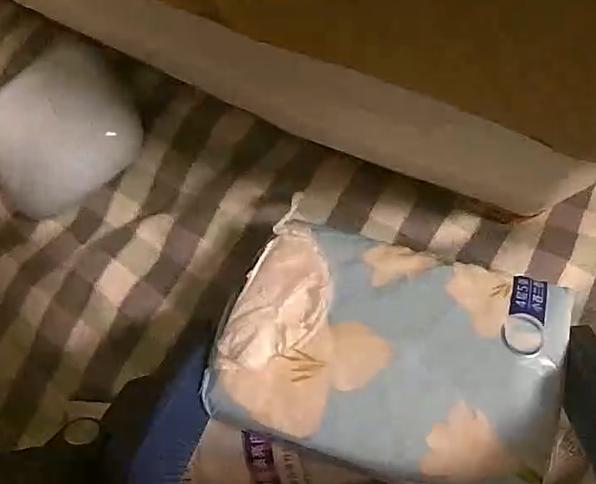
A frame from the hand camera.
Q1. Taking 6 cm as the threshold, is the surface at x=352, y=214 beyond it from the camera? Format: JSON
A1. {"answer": true}

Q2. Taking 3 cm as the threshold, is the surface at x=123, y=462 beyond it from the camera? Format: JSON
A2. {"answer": true}

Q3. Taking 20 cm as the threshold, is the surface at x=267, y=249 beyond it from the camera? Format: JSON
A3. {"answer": false}

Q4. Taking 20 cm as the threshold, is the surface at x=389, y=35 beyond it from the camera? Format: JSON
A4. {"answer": false}

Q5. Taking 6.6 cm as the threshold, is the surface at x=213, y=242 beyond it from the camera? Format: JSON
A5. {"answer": true}

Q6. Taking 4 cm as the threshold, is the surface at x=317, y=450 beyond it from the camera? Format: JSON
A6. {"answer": true}

